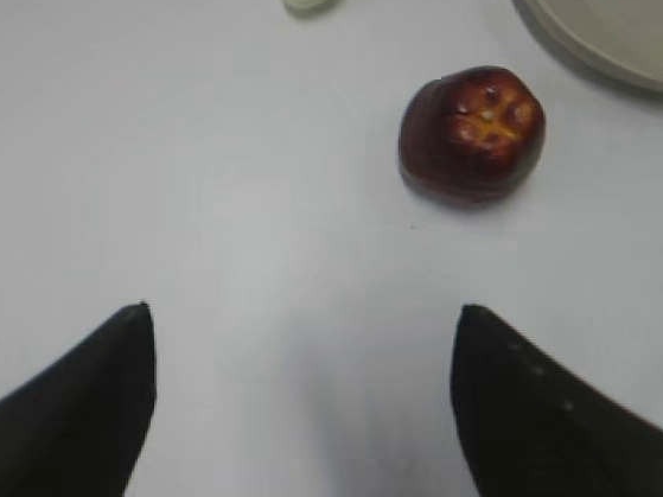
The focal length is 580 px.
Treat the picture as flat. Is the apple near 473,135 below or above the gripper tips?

above

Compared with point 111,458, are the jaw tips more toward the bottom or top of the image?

top

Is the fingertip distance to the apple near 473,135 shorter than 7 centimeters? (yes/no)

no

